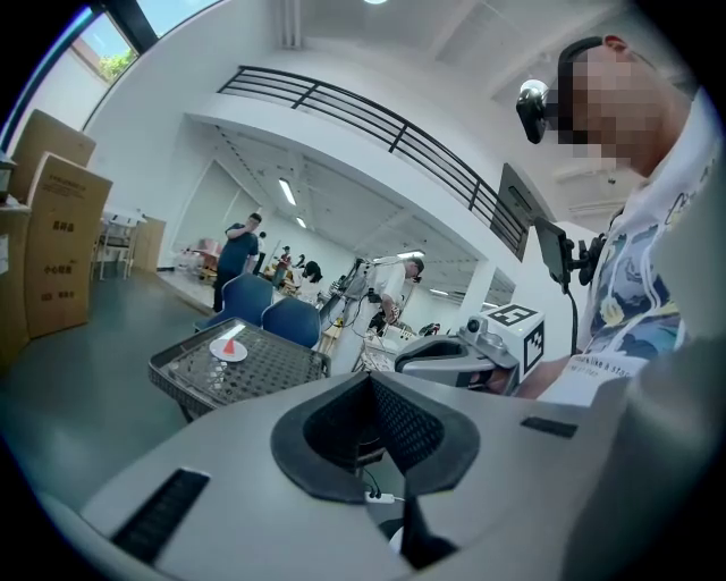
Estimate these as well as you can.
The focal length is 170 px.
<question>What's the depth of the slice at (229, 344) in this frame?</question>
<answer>24.8 inches</answer>
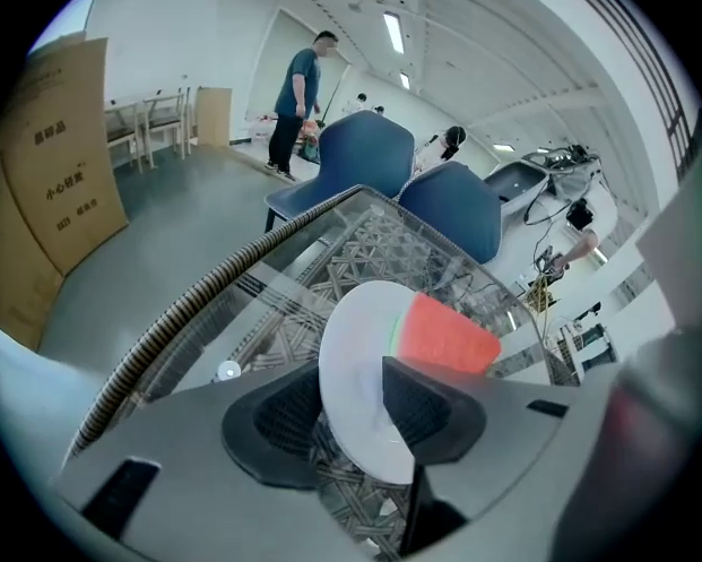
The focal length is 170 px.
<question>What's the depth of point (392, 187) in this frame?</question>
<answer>28.2 inches</answer>
